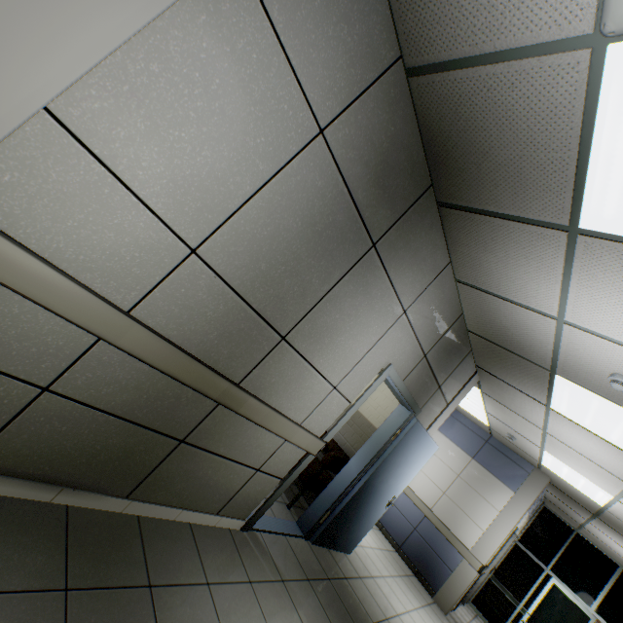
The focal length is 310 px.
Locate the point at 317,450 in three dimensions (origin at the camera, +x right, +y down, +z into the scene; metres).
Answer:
(0.06, 1.39, 3.12)

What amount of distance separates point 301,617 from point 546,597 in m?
8.35

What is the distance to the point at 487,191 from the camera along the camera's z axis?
2.14 m

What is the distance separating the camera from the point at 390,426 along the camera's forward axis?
4129 mm

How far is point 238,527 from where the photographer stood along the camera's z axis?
297 centimetres

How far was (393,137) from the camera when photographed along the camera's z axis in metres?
2.10

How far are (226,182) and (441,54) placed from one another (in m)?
1.36

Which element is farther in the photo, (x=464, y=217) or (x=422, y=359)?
(x=422, y=359)

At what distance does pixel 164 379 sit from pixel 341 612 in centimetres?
322

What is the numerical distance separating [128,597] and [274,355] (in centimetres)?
156

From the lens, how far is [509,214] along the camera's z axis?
7.06ft

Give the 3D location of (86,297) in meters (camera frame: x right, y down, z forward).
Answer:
(-1.04, -0.07, 1.44)

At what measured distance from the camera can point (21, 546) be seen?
1.52 m

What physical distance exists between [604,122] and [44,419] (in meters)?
3.05

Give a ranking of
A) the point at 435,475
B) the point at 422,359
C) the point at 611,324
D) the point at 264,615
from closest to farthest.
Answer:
1. the point at 611,324
2. the point at 264,615
3. the point at 422,359
4. the point at 435,475

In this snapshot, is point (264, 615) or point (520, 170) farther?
point (264, 615)

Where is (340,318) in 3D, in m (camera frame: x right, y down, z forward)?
(0.24, 0.06, 2.56)

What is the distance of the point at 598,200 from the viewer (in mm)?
1661

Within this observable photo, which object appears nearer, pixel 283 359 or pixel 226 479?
pixel 283 359

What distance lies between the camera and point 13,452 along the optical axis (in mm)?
1594

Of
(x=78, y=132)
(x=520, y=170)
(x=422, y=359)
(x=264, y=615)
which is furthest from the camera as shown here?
(x=422, y=359)

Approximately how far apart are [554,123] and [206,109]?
5.54 feet

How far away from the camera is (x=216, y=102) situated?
1451mm
